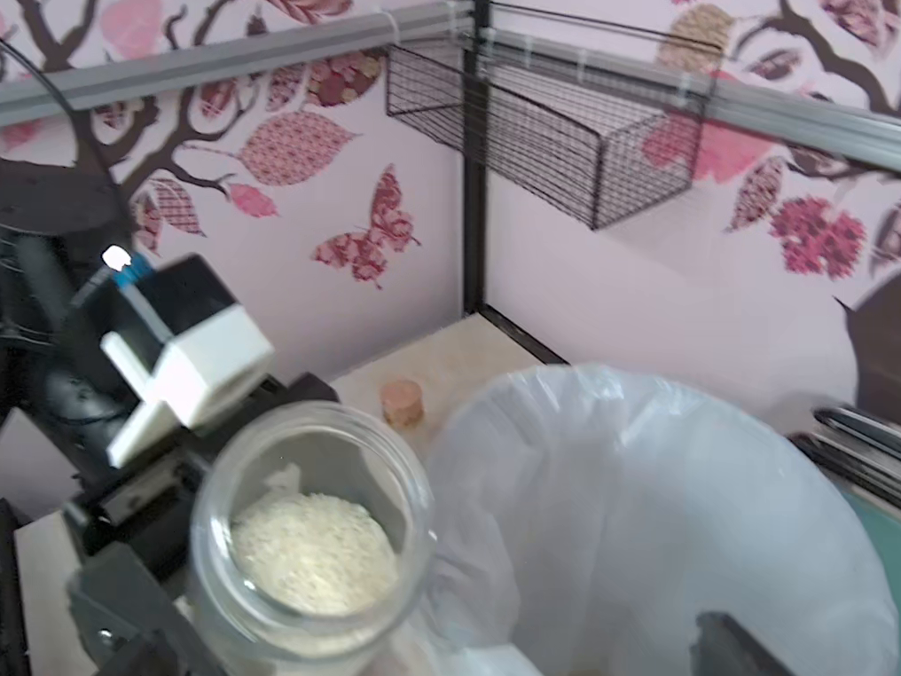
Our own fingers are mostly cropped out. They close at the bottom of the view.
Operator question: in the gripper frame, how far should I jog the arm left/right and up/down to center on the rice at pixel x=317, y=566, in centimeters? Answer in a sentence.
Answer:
Move 4.7 cm left and 9.4 cm down.
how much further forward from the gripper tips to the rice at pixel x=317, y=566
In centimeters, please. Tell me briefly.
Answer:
Something like 10.2 cm.
